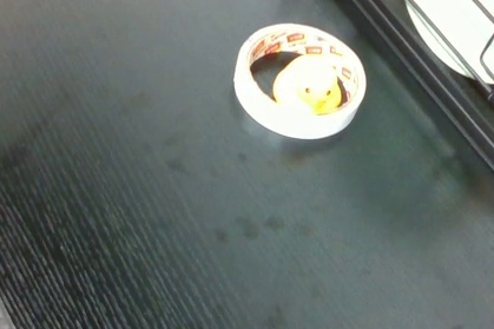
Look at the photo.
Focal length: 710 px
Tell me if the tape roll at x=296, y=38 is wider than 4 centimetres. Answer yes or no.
yes
